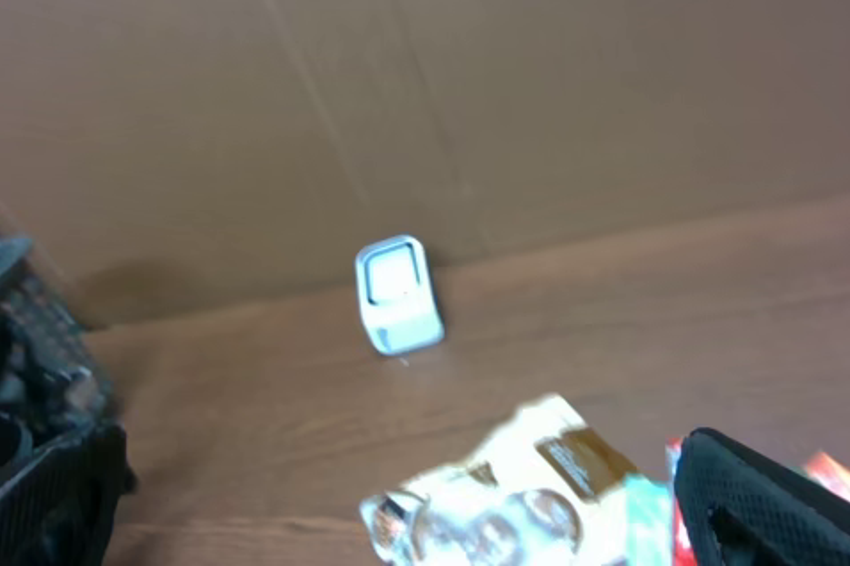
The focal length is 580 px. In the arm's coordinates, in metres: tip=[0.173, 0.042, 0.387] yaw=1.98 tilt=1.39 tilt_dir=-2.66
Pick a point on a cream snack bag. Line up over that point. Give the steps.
Cream snack bag: pixel (518, 506)
Spot straight below the gripper: below the image
Offset right in the image ≈ -0.049 m
Offset up in the image ≈ 0.210 m
Image right, in the arm's axes = (cos(yaw), sin(yaw)) = (cos(1.98), sin(1.98)) = (-0.398, 0.917)
Image up, in the arm's axes = (-sin(yaw), cos(yaw)) = (-0.917, -0.398)
Move = offset right · image right + offset up · image up = -0.049 · (-0.398, 0.917) + 0.210 · (-0.917, -0.398) = (-0.173, -0.129) m
Goal = tip + move = (0.173, 0.042) + (-0.173, -0.129) = (0.000, -0.087) m
Distance to move = √((-0.173)² + (-0.129)²) = 0.216 m
Lined up before moving (within 0.02 m)? 0.216 ≥ 0.02, so no
